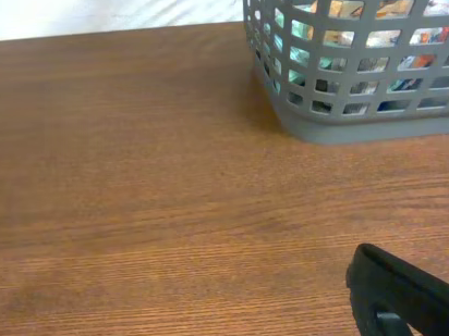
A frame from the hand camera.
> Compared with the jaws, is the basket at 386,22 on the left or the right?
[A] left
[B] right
[B] right
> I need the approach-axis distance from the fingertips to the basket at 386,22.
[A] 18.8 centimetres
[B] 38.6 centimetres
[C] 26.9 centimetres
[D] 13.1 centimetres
[A] 18.8 centimetres
